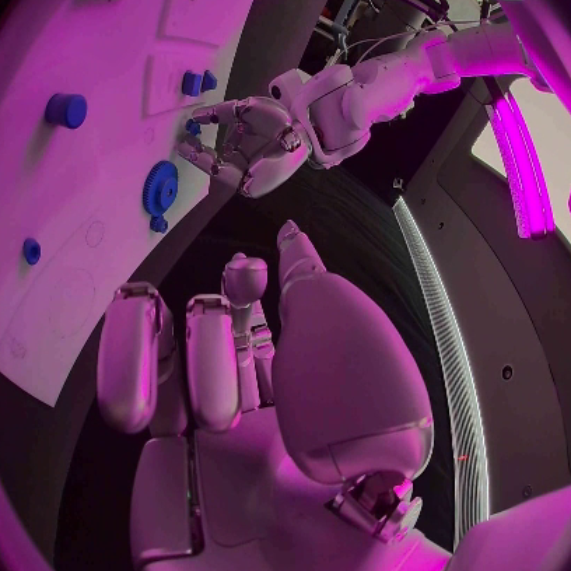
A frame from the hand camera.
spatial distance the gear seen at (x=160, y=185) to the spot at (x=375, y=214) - 2.58 m
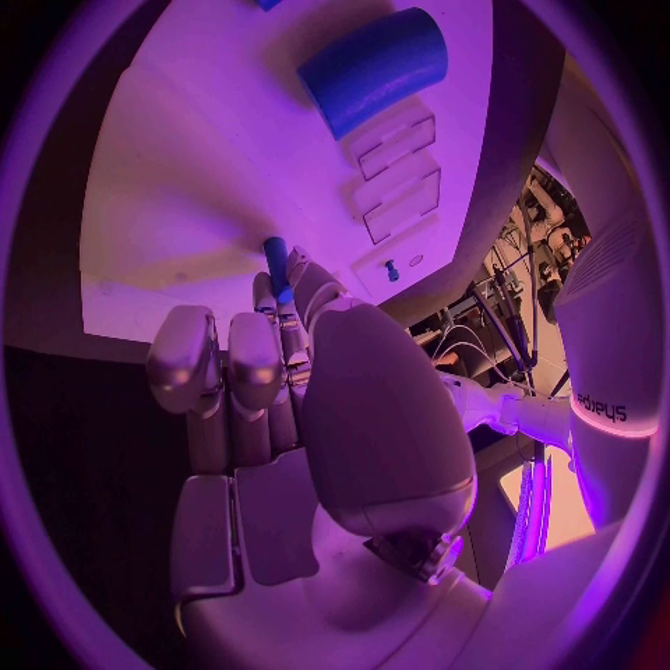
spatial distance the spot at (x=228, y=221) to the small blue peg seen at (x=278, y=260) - 0.04 m
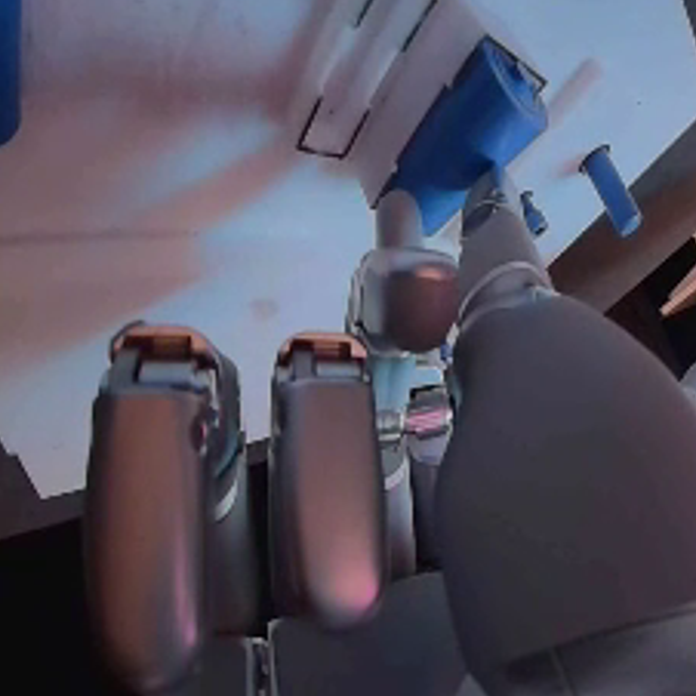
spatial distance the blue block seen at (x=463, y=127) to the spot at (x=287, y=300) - 0.12 m
